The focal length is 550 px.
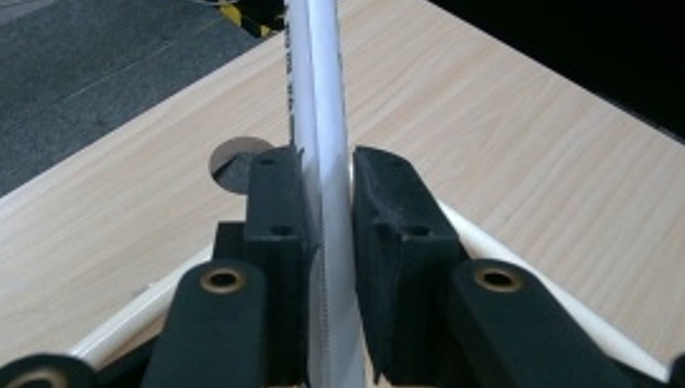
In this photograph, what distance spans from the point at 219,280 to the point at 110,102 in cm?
129.3

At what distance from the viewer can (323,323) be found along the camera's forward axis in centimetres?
9.0

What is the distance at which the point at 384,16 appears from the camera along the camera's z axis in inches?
18.90

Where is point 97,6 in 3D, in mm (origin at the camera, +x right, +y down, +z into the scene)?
(-671, -515, 1419)

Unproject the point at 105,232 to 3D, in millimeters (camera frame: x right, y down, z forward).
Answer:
(-145, 24, 326)

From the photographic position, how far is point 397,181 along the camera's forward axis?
0.095 m

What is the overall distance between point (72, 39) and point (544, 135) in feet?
4.253

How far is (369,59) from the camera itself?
44.4cm

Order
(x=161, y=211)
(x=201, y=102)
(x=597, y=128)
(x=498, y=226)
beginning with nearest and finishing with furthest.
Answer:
(x=161, y=211), (x=498, y=226), (x=201, y=102), (x=597, y=128)

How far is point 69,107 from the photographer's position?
3.961 feet

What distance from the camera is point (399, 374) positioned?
8.3 centimetres

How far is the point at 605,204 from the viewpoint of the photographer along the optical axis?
38.8 centimetres

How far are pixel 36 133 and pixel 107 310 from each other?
103.3 centimetres

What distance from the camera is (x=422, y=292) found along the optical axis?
0.079 meters

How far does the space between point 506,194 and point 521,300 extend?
32.5 centimetres

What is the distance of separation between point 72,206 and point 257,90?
15.8 centimetres

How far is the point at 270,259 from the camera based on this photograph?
7.6cm

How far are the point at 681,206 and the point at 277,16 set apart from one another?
47.98 inches

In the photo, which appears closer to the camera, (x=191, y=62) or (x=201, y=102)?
(x=201, y=102)

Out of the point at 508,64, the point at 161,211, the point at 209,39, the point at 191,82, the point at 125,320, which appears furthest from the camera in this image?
the point at 209,39

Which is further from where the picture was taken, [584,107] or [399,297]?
[584,107]

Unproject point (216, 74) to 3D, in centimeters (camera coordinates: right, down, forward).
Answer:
(-9.7, -9.2, 41.5)
